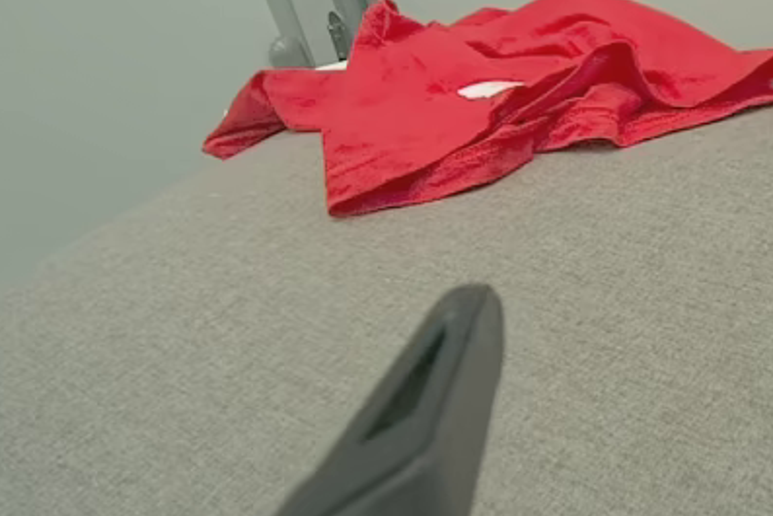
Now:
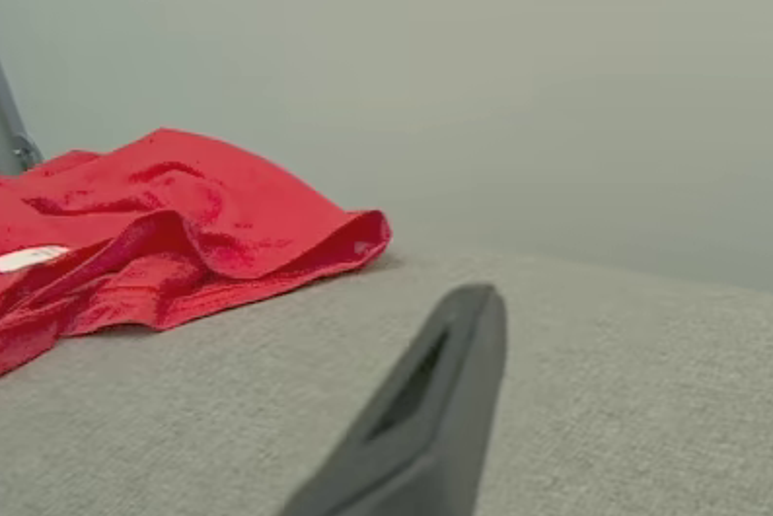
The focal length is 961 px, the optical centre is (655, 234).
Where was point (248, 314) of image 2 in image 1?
[694, 136]
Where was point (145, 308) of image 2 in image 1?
[609, 127]
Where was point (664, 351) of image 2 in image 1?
out of view
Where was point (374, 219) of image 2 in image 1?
out of view
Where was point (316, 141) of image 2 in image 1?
hidden
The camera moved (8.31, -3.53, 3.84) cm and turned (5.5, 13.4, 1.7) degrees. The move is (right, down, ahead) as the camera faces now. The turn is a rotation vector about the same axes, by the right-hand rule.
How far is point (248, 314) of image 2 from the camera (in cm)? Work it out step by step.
Match in image 1: (694, 136)
Lens distortion: small
With the camera's turn undone = (694, 136) rotated by (-5.5, -13.4, -1.7) degrees = (466, 230)
Disparity in x = 466 - 248 = 218 px
Pixels from centre = 466 - 655 = -189 px
Depth = (focal length × move right - pixels from centre × move ahead) / disparity = (961 × 8.31 - (-189) × 3.84) / 218 = (7985.91 - (-725.76)) / 218 = 8711.67 / 218 = 40.0 cm
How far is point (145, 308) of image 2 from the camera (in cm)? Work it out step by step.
Match in image 1: (609, 127)
Lens distortion: small
With the camera's turn undone = (609, 127) rotated by (-5.5, -13.4, -1.7) degrees = (376, 223)
Disparity in x = 376 - 145 = 231 px
Pixels from centre = 376 - 655 = -279 px
Depth = (focal length × move right - pixels from centre × move ahead) / disparity = (961 × 8.31 - (-279) × 3.84) / 231 = (7985.91 - (-1071.36)) / 231 = 9057.27 / 231 = 39.2 cm
